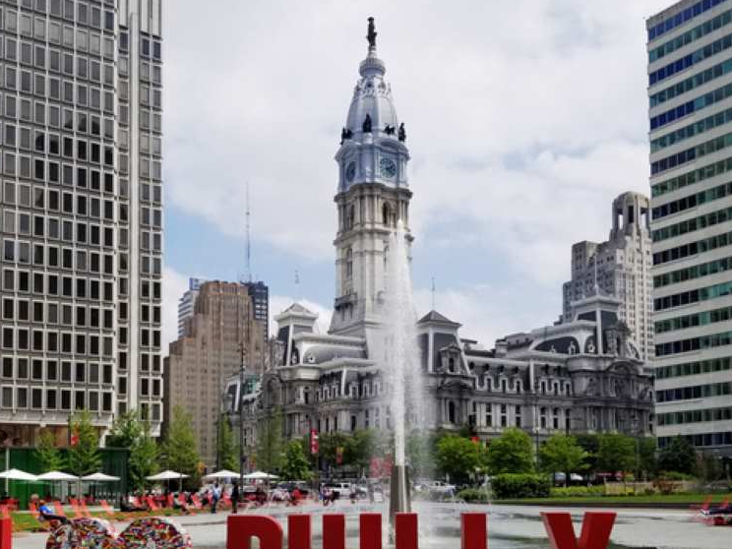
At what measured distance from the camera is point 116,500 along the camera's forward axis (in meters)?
75.6

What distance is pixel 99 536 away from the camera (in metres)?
15.1

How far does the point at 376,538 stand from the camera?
610 inches

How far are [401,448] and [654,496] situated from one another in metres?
45.9

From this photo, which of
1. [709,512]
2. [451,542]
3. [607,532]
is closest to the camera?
[607,532]

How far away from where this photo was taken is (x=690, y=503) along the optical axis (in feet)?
210

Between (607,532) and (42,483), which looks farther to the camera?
(42,483)

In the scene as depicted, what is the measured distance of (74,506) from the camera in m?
57.6

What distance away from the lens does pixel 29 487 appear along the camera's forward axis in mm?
73198

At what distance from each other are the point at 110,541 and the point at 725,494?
65275mm

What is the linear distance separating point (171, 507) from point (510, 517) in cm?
2258

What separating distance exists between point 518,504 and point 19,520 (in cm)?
3581

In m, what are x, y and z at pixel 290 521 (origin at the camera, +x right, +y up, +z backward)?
(-1.04, -3.41, -15.53)

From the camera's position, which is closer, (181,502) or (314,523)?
(314,523)

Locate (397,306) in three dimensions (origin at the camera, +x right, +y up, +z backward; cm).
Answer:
(151, -152, -5376)

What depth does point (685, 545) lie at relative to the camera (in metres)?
34.4

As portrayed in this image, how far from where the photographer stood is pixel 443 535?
134ft

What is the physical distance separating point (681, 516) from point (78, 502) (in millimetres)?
31538

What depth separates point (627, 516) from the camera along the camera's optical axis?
2257 inches

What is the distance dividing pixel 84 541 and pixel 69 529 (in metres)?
0.32

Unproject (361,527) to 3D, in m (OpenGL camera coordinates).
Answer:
(-0.06, -3.52, -15.67)

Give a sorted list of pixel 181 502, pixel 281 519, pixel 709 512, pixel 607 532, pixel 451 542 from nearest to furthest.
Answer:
pixel 607 532 → pixel 451 542 → pixel 709 512 → pixel 281 519 → pixel 181 502
